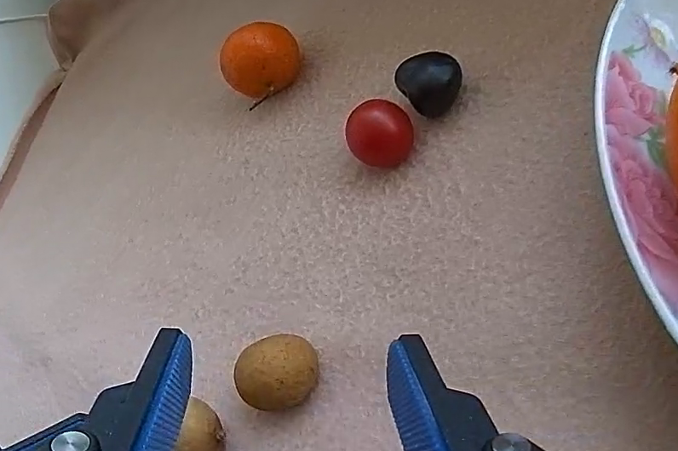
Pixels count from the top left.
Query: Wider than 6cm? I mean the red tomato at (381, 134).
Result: No
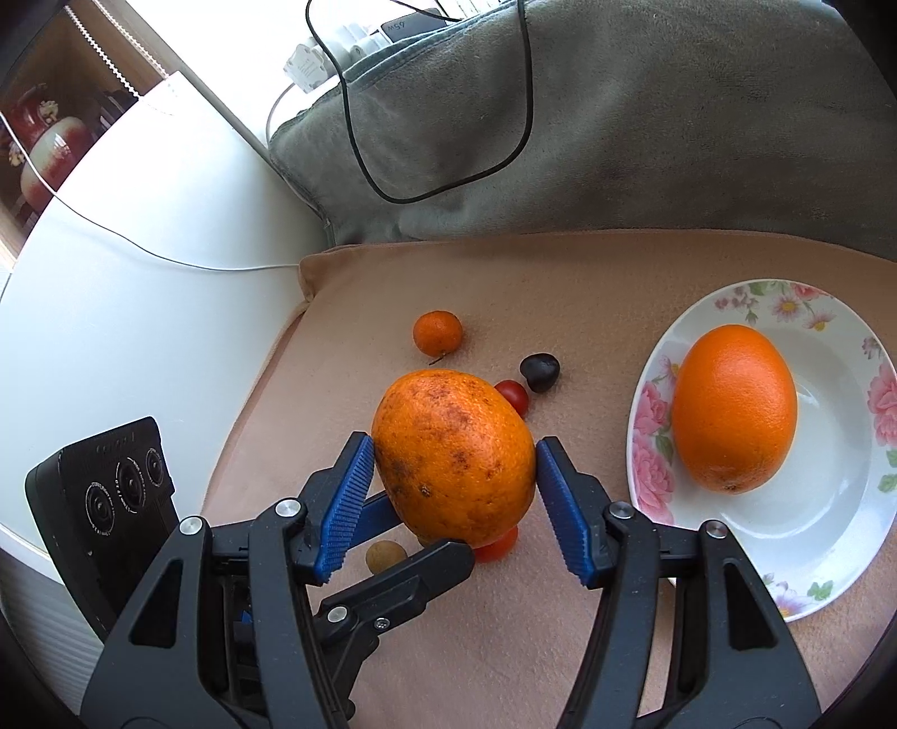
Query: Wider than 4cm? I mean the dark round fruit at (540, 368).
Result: No
